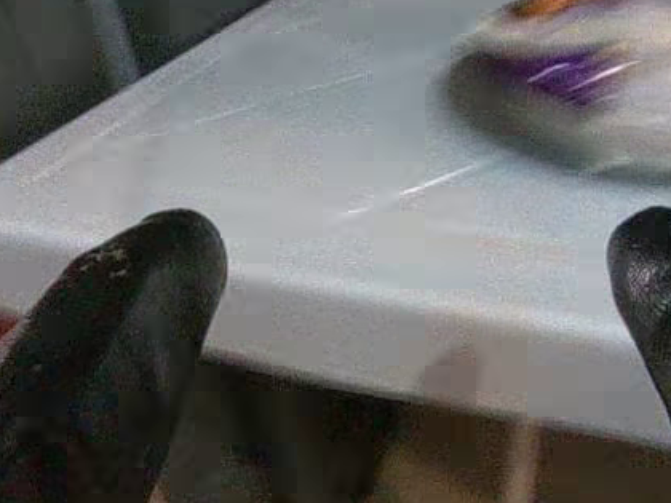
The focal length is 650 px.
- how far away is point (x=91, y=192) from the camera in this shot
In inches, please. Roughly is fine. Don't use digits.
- ten inches
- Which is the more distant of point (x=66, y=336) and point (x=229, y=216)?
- point (x=229, y=216)
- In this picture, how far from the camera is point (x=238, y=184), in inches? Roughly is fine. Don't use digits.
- ten inches
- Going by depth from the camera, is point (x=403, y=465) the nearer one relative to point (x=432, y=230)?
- no
